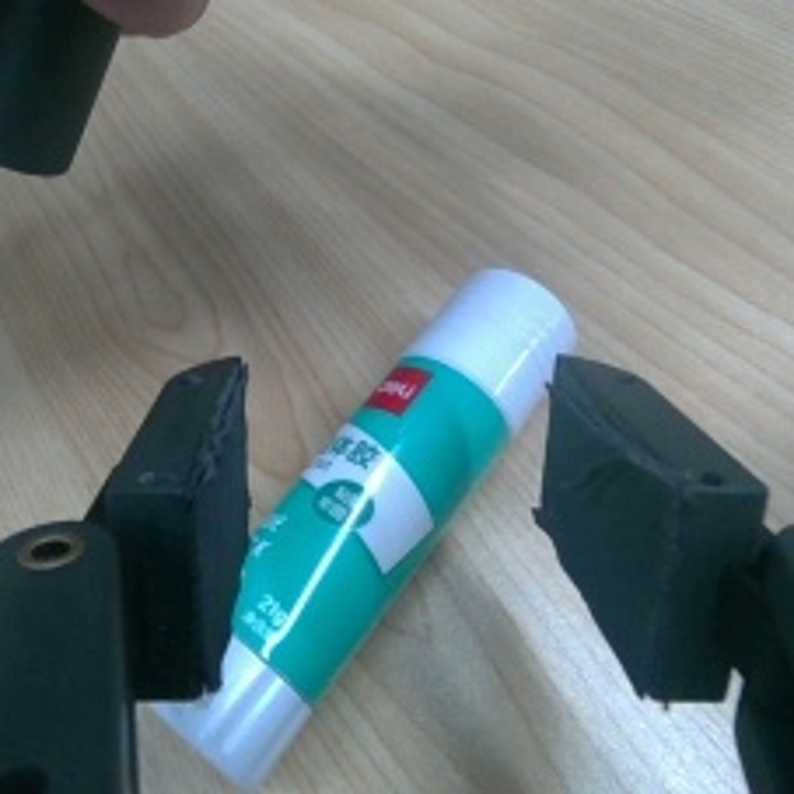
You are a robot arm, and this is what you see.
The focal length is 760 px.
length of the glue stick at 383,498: 97 mm
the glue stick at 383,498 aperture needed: 23 mm
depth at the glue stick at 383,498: 120 mm
